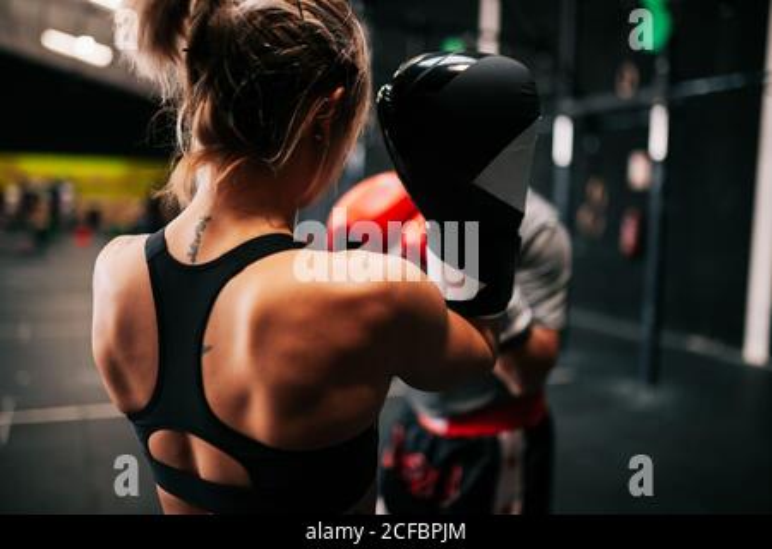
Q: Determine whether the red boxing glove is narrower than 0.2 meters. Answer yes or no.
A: Yes
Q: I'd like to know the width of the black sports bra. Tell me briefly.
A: Maybe 0.30 meters.
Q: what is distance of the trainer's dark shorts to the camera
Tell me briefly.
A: Close to 1.83 meters.
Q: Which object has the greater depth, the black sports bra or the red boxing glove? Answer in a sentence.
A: The red boxing glove, it's more distant.
